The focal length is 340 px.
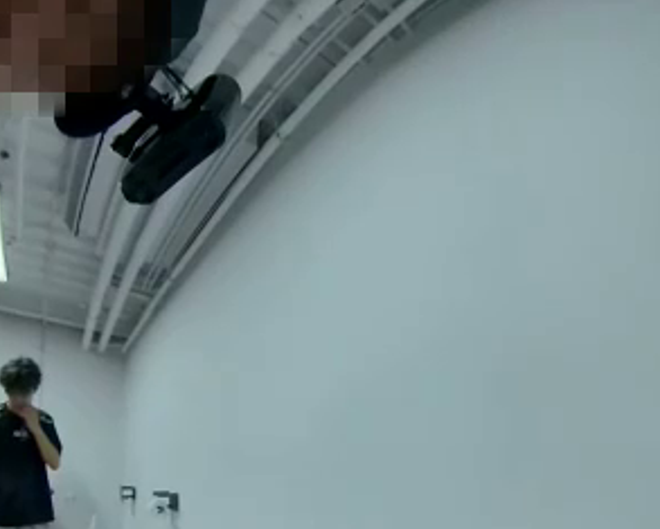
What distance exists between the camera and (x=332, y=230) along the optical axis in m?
1.161

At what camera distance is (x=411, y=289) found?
0.788 m

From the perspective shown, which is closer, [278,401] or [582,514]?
[582,514]

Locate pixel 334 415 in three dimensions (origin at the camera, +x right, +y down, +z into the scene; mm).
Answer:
(9, 378, 805)

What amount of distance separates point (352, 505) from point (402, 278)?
557mm

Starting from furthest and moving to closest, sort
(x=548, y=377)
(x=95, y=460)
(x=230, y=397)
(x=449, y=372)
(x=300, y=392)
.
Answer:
(x=95, y=460)
(x=230, y=397)
(x=300, y=392)
(x=449, y=372)
(x=548, y=377)

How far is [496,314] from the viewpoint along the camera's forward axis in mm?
593

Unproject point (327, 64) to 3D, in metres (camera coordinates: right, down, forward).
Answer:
(-0.018, -0.924, 1.568)

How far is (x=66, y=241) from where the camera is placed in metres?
2.644

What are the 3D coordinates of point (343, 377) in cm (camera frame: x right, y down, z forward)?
(3.3, 28.4, 83.8)

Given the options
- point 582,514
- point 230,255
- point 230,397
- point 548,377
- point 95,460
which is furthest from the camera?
point 95,460

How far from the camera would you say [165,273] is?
2697mm

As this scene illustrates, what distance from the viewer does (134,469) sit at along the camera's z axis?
2.249 metres

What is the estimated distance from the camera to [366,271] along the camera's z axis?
938mm

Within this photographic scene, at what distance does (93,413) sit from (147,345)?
125.2cm

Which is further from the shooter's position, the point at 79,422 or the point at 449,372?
the point at 79,422

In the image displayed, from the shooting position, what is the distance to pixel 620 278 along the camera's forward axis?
448 millimetres

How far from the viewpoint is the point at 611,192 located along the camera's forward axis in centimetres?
51.5

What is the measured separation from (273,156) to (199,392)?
1305 mm

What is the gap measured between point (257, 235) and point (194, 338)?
733 mm

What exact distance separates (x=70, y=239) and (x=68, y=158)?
93.2cm

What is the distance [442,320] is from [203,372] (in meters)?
1.333

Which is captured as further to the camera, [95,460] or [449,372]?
[95,460]
